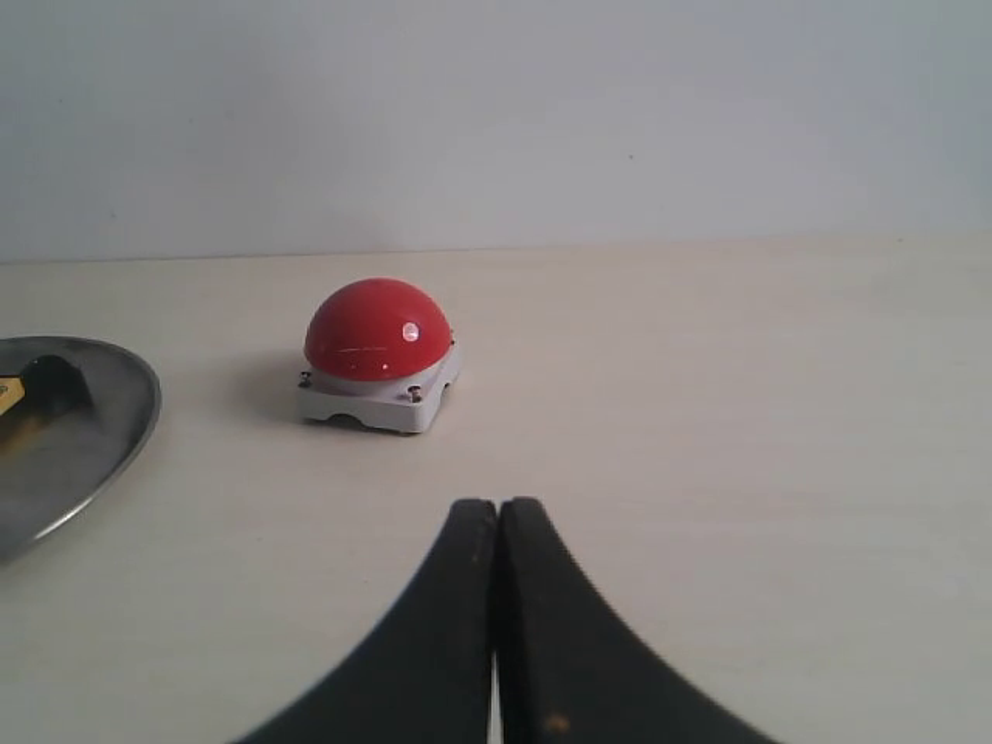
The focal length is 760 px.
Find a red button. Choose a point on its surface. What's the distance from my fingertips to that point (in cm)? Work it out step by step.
Where the fingertips would meet: pixel (503, 557), depth: about 12.0 cm
Red button: pixel (377, 329), depth: about 44.4 cm
Forward = object depth - fingertip depth = 44.4 - 12.0 = 32.4 cm
Right of the fingertips: about -6.9 cm
Down from the fingertips: about -4.2 cm
Total distance = sqrt(forward^2 + right^2 + down^2) = sqrt(32.4^2 + (-6.9)^2 + (-4.2)^2) = 33.4 cm
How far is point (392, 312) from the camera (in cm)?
45.0
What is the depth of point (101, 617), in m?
0.352
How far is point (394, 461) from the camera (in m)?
0.436
